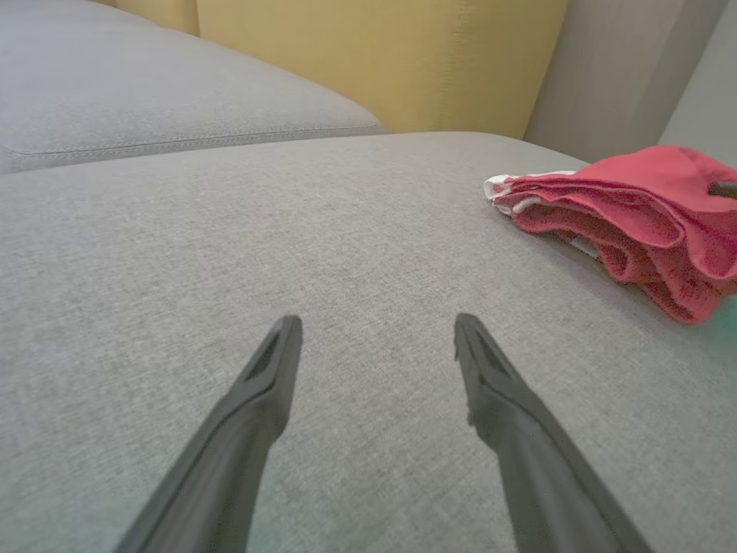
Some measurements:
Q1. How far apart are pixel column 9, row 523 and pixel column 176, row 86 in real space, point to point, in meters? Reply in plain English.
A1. Somewhere around 0.590 metres.

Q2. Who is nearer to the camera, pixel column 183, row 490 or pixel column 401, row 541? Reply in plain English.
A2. Going with pixel column 183, row 490.

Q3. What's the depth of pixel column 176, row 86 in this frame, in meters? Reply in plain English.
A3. Estimated at 0.547 metres.

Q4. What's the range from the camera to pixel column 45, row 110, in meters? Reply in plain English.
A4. Around 0.446 metres.

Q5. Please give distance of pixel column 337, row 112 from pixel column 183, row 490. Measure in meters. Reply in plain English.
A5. Around 0.652 metres, point to point.

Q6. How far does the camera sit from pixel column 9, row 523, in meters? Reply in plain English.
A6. It's 0.088 metres away.

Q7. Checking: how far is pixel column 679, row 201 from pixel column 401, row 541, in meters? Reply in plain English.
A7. Roughly 0.211 metres.

